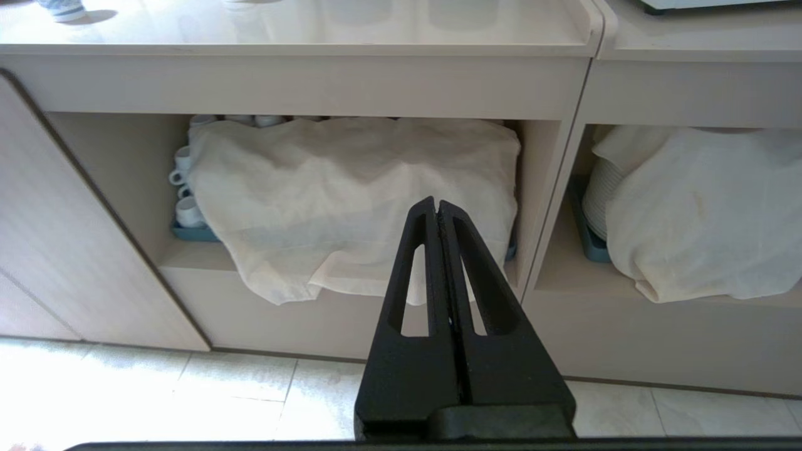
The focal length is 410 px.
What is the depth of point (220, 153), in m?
0.88
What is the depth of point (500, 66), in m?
0.51
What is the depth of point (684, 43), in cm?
48.4
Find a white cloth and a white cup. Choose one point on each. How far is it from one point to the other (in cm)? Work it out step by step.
White cloth: pixel (307, 186), depth ≈ 83.6 cm
White cup: pixel (190, 218), depth ≈ 93.6 cm
Offset across the image ≈ 29.9 cm
Depth offset = 93.6 − 83.6 = 10.0 cm
Straight-line distance = √(offset across the image² + depth offset²) = √(29.9² + 10.0²) = 31.5 cm
